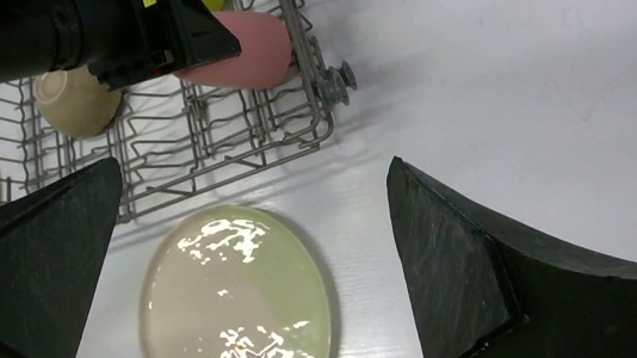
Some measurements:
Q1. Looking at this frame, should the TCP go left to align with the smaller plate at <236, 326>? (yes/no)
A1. yes

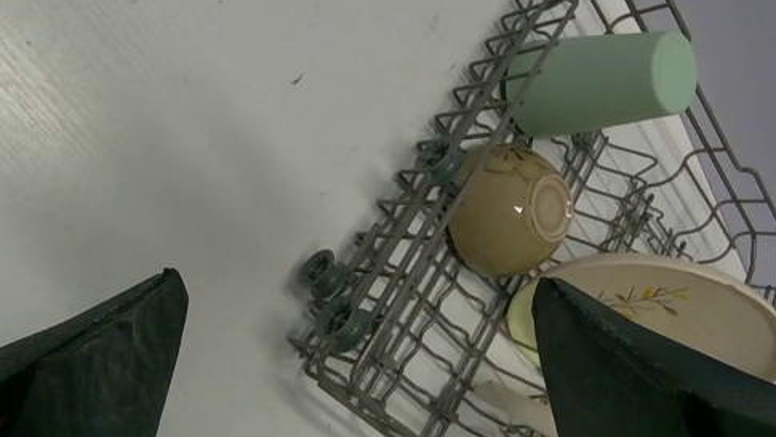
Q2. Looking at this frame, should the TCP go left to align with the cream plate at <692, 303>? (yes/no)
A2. no

